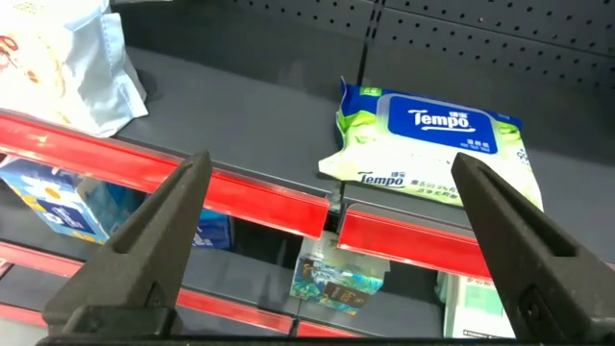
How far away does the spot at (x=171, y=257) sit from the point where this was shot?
88mm
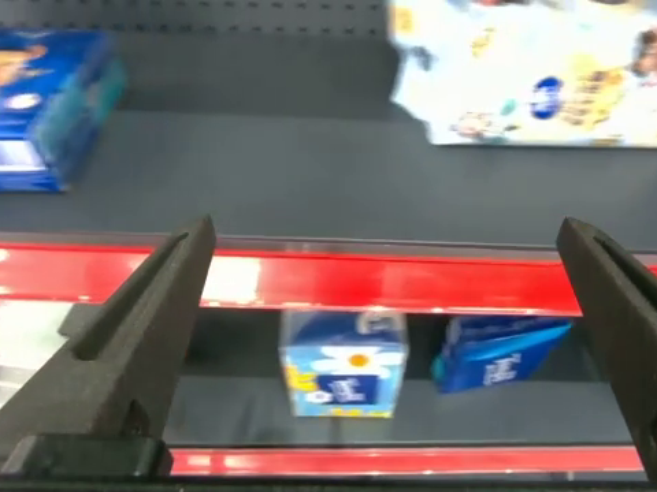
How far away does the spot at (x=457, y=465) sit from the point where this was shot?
627mm
